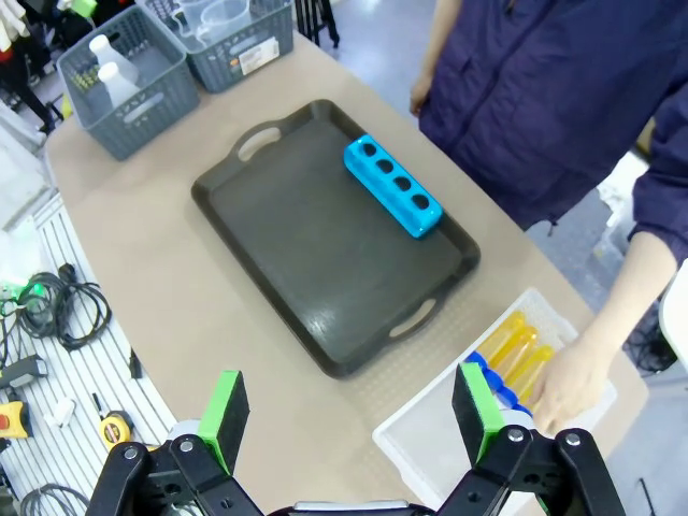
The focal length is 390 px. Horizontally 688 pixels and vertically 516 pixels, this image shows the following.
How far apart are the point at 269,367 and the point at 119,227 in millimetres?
363

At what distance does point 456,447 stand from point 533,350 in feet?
0.58

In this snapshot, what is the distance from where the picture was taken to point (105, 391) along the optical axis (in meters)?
0.64

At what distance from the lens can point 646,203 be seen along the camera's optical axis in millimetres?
394

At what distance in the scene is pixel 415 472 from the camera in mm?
465

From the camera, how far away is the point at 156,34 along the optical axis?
0.66 metres

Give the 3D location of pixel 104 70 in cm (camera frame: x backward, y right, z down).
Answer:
(-53.9, -42.8, -34.7)

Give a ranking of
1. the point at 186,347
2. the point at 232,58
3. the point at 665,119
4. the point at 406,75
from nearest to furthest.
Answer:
1. the point at 665,119
2. the point at 186,347
3. the point at 232,58
4. the point at 406,75

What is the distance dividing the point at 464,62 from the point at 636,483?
6.182ft

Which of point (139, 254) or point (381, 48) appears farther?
point (381, 48)

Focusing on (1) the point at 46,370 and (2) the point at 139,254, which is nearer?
(2) the point at 139,254

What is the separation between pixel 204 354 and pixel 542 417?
46.5 centimetres

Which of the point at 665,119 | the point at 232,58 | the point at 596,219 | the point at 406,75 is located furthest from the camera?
the point at 406,75

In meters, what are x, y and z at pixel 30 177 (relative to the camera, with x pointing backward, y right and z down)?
(-1.481, -1.599, -0.444)

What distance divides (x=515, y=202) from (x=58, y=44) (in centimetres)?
309.8

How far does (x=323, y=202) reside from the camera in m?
0.60

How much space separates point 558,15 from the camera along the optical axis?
1.215ft

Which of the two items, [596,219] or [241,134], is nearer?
[241,134]

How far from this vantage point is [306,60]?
2.316 ft

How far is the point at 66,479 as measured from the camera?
0.58 meters

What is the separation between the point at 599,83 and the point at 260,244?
21.24 inches

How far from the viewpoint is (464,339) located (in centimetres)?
53.7

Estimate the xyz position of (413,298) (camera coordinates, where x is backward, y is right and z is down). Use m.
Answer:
(-0.553, 0.098, 0.048)
